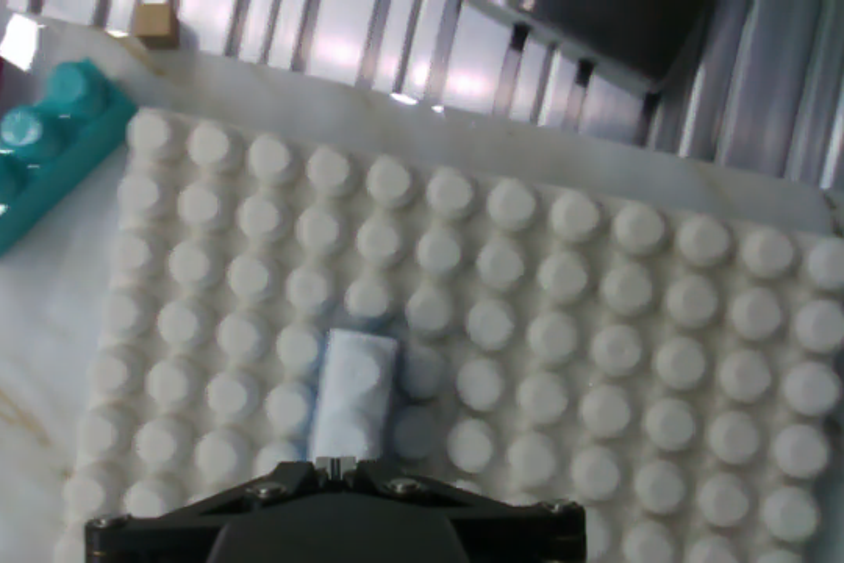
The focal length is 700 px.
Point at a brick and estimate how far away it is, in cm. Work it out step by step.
Pixel: (355, 396)
Edges: (318, 392), (391, 403)
Span in pixels = √((391 - 318)² + (403 - 392)²) = 74 px
Actual span ≈ 3.6 cm
Distance from the camera = focal length · actual span / span in pixels = 700 · 3.6 / 74 = 34.1 cm
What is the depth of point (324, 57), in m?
0.411
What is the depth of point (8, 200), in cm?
36.6
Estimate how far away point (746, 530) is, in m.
0.356
